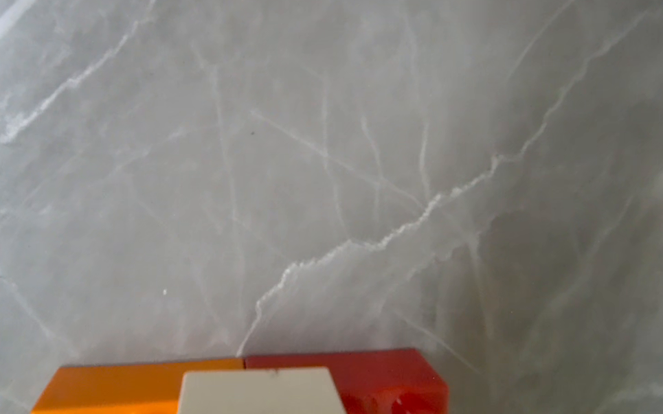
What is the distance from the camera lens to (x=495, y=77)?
0.129 metres

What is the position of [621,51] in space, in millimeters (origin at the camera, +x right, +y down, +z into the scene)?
(77, -40, 137)

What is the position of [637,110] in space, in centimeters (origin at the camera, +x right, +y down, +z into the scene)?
(8.3, -2.5, 14.1)

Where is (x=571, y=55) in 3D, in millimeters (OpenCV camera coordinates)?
(62, -38, 134)

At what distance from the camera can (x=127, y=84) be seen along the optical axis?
0.105 metres

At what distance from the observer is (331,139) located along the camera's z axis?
12.0cm

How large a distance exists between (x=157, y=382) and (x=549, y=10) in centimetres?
13.3

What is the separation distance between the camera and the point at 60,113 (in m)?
0.102

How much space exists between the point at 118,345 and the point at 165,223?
32 mm

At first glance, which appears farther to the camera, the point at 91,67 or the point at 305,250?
the point at 305,250

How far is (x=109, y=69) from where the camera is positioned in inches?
4.07

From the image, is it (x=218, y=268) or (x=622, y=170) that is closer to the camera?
(x=218, y=268)

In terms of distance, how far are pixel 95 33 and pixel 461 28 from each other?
0.300ft

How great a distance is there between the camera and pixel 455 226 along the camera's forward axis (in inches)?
5.24

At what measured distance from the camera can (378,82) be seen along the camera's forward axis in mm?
121

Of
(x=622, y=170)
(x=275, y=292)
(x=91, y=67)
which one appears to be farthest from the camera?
(x=622, y=170)

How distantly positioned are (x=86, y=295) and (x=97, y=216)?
19 mm

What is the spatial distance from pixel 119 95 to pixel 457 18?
0.087m

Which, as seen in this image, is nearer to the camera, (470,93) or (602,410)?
(470,93)

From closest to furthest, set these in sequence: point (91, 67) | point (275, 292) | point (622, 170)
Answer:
point (91, 67)
point (275, 292)
point (622, 170)

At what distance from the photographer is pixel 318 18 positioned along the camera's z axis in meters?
0.114

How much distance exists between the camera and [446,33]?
0.124m

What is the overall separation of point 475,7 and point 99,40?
0.311ft
